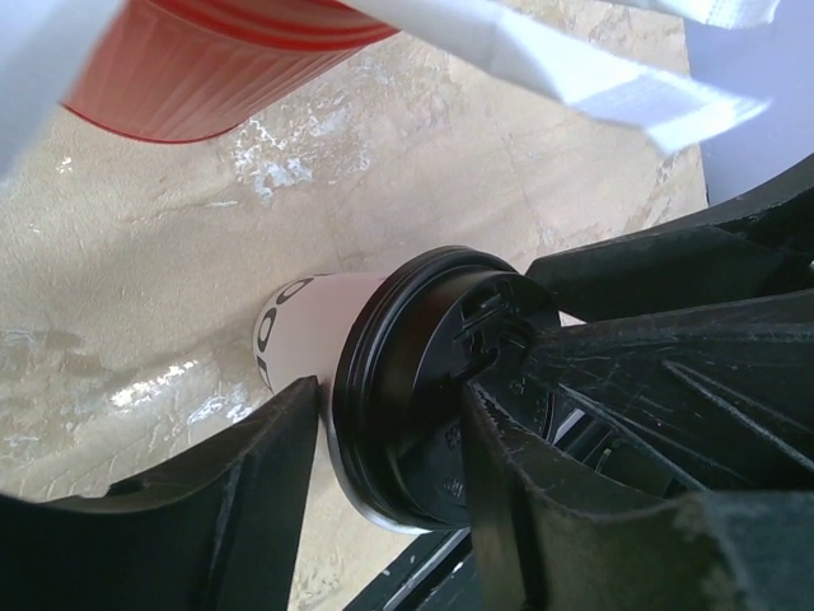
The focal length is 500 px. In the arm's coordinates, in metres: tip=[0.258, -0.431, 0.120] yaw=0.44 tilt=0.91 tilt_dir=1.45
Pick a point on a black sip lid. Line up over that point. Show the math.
Black sip lid: pixel (408, 382)
Where the gripper would land: (387, 391)
Offset right in the image ≈ -0.006 m, ignoring height (the point only appears right of the landing spot because of the viewpoint)
Offset up in the image ≈ 0.007 m
Image right, in the arm's axes = (cos(yaw), sin(yaw)) = (cos(0.44), sin(0.44)) = (0.905, 0.426)
Image up, in the arm's axes = (-sin(yaw), cos(yaw)) = (-0.426, 0.905)
Move = offset right × image right + offset up × image up = -0.006 × (0.905, 0.426) + 0.007 × (-0.426, 0.905) = (-0.008, 0.004) m
Target = tip + move = (0.258, -0.431) + (-0.008, 0.004) = (0.250, -0.427) m
Length of the move = √((-0.008)² + 0.004²) = 0.009 m
Lined up already (within 0.02 m)? 0.009 < 0.02, so yes
